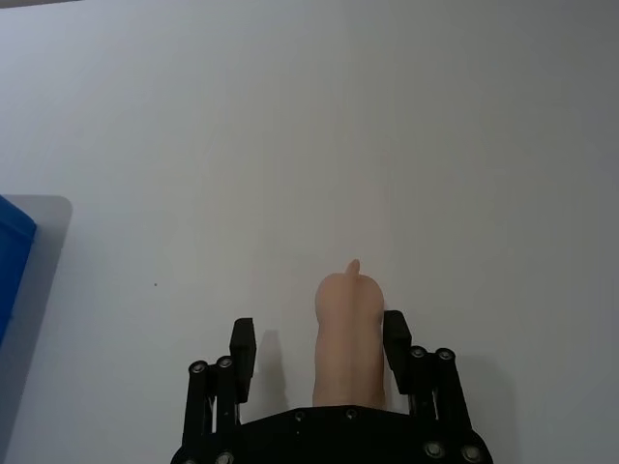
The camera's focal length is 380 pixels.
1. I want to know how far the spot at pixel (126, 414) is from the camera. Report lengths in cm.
18.2 cm.
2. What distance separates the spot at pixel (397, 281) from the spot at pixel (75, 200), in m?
0.206 m.
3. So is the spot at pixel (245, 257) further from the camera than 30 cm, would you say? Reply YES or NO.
NO.
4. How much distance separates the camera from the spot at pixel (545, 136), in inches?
9.3 in.
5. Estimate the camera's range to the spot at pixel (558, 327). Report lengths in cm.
18.4 cm.
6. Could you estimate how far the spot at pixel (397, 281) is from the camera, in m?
0.202 m.
